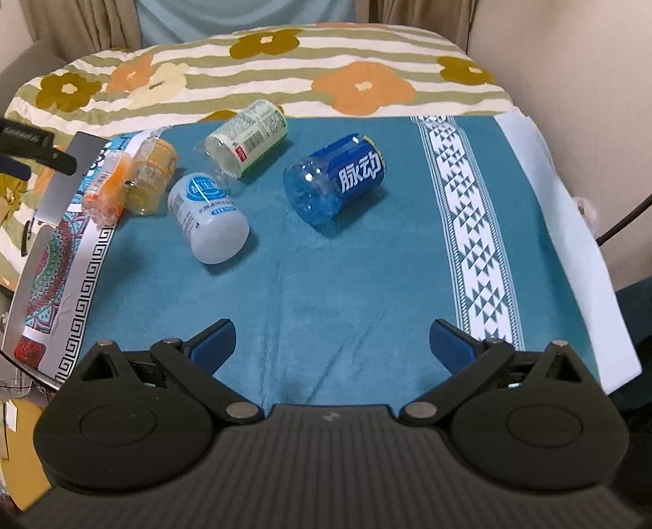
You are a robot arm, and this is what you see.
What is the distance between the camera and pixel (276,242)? It's about 30 cm away.
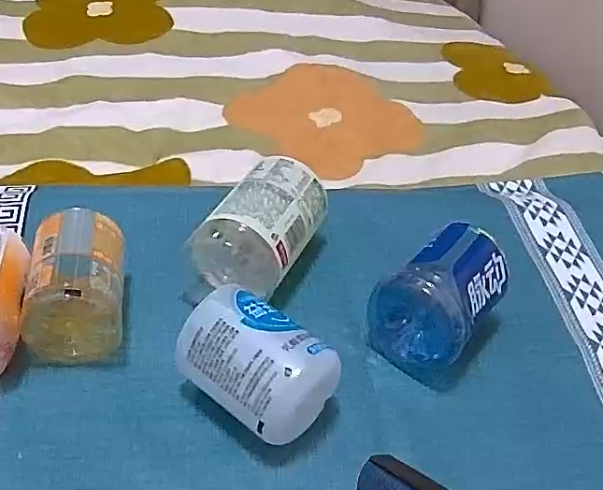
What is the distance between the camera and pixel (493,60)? It's about 122 cm away.
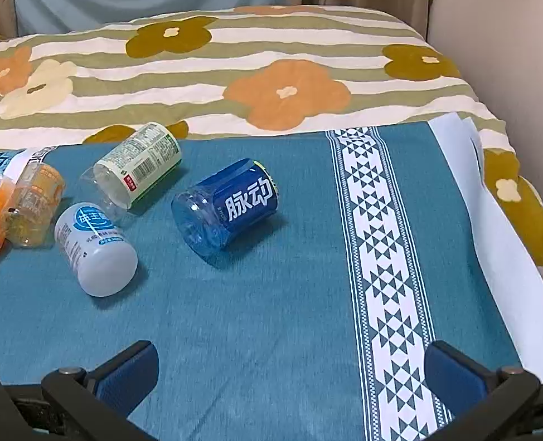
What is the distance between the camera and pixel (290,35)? It's about 111 cm away.
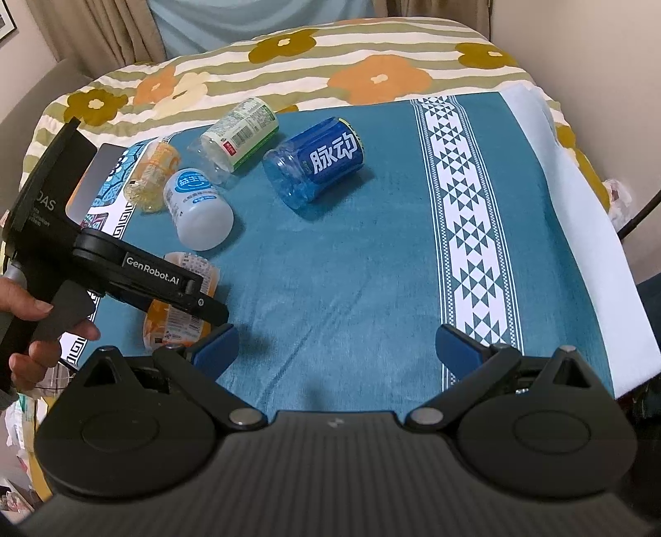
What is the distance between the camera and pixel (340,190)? It's about 32 cm away.
